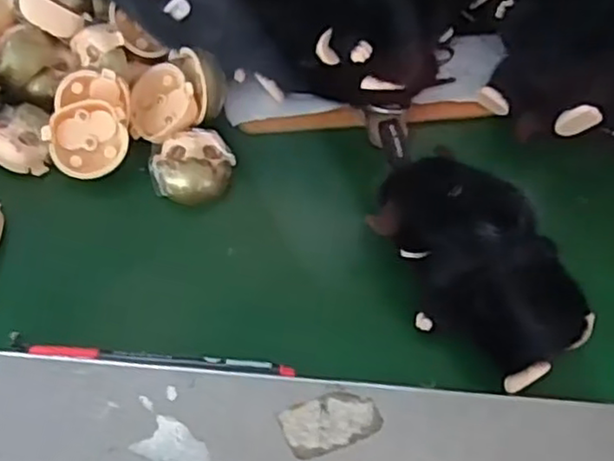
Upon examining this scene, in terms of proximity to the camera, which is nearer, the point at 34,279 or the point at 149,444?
the point at 149,444

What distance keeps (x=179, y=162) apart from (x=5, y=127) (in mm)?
111

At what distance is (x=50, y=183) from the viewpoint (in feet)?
1.364

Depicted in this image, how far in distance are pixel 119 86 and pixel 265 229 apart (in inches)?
5.09

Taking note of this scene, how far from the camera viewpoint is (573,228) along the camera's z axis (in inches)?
19.42

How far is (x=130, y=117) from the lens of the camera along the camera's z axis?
44.2 centimetres

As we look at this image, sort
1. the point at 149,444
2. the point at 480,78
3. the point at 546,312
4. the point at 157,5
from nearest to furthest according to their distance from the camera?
the point at 149,444, the point at 546,312, the point at 157,5, the point at 480,78

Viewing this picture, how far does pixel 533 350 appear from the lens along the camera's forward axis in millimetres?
377

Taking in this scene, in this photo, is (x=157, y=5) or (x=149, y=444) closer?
(x=149, y=444)

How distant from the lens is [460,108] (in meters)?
0.487

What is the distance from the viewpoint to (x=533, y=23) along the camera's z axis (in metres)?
0.480

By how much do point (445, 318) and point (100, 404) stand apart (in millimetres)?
195

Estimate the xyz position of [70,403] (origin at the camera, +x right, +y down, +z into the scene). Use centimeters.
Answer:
(-11.6, 8.5, 31.6)

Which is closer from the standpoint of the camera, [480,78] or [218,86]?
[218,86]

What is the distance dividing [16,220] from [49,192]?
2.8 cm

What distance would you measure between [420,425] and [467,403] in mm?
29

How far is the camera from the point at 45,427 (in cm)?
30.8

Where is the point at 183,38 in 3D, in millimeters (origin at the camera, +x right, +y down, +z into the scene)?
(-81, -124, 438)

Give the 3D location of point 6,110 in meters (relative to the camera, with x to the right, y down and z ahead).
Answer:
(-0.191, -0.076, 0.413)

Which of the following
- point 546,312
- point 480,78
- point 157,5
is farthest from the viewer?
point 480,78

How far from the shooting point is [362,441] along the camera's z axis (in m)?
0.336

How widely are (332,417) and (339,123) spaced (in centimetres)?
21.0

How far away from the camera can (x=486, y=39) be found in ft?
1.703
